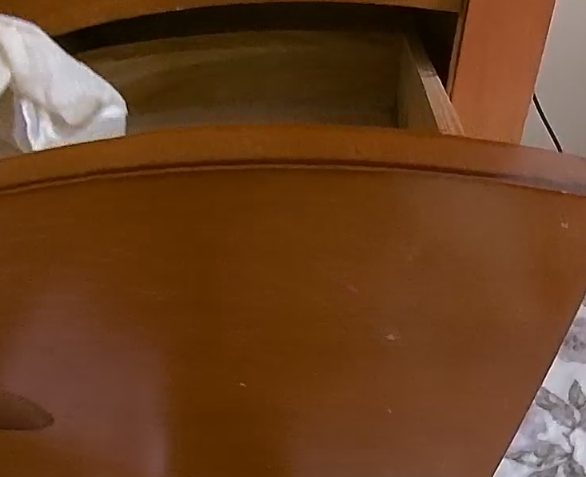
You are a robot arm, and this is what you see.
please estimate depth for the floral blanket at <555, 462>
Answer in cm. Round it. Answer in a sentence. Along the camera's viewing axis, the floral blanket at <555, 462> is 29cm out.
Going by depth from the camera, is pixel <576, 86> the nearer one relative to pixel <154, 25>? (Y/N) N
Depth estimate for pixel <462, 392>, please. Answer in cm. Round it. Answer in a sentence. From the look of it, pixel <462, 392> is 11cm from the camera.
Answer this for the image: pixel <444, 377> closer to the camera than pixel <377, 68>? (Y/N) Y
